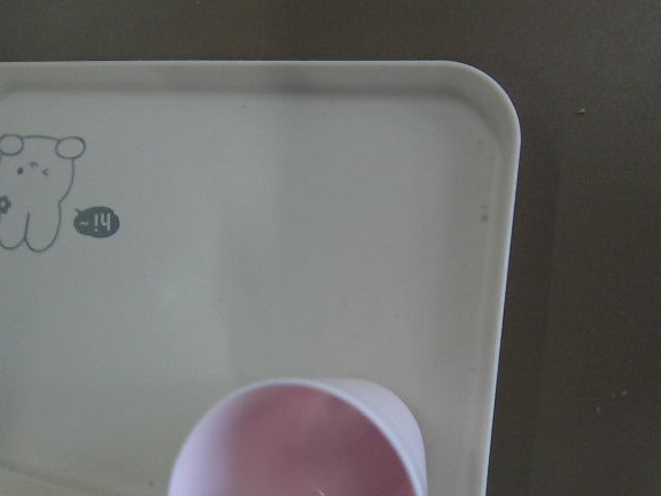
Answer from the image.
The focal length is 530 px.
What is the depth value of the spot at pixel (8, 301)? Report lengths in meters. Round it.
0.29m.

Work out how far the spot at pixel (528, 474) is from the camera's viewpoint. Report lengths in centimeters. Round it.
21cm.

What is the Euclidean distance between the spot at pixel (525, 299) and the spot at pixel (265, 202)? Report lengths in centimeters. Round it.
12cm.

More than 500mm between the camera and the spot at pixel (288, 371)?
No.

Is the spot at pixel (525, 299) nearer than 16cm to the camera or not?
No.

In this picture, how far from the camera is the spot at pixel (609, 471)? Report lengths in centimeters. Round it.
20cm.

